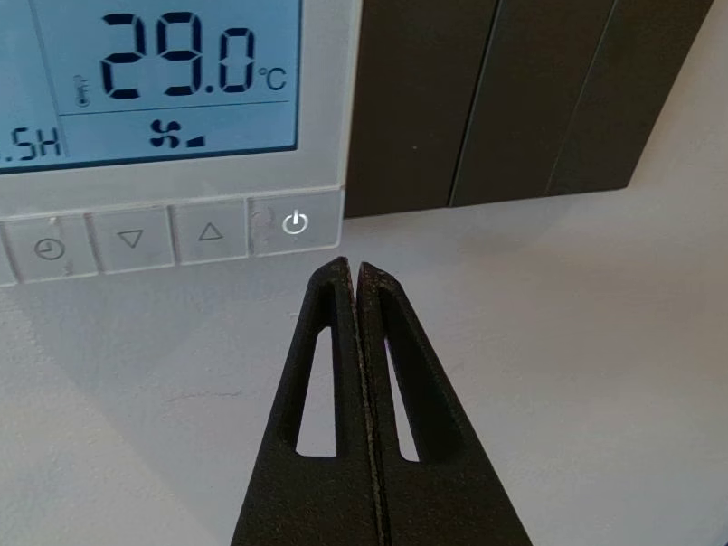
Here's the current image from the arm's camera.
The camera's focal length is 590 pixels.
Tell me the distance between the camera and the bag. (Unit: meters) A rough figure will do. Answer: bag not visible
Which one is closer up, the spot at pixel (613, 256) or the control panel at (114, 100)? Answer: control panel at (114, 100)
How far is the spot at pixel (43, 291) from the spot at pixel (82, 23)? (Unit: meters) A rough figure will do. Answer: 0.07
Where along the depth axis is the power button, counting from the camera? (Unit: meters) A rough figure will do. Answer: 0.13
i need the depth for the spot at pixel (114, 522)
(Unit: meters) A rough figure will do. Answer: 0.20
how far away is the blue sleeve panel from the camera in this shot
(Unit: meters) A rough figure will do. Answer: can't see any blue sleeve panel
